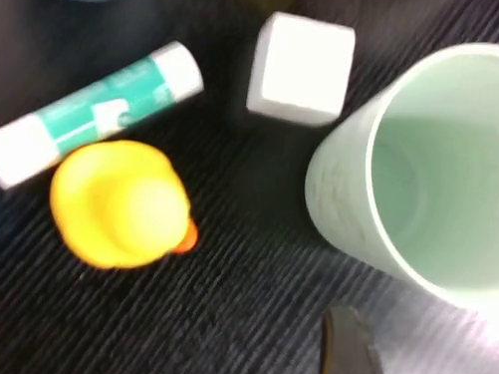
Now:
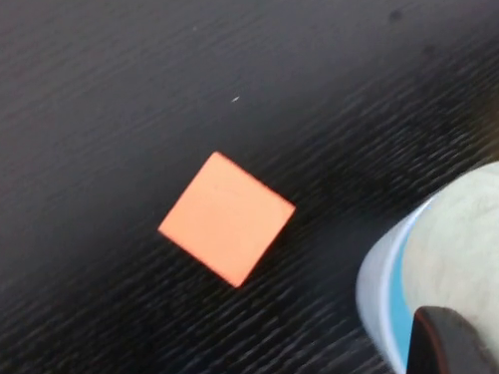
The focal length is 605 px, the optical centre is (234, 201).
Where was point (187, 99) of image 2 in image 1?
out of view
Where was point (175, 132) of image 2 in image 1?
out of view
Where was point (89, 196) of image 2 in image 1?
out of view
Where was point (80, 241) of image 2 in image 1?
out of view
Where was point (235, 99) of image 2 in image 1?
out of view
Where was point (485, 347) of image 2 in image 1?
on the gripper
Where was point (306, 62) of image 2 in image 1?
out of view
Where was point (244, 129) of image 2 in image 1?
out of view
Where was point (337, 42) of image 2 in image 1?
out of view
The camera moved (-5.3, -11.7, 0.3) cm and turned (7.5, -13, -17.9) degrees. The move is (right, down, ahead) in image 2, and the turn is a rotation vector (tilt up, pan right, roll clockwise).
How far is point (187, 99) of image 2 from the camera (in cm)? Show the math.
In image 1: out of view, so can't triangulate
Depth by eye ~ 28.0 cm
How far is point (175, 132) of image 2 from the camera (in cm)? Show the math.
In image 1: out of view, so can't triangulate
Depth by eye ~ 27.6 cm
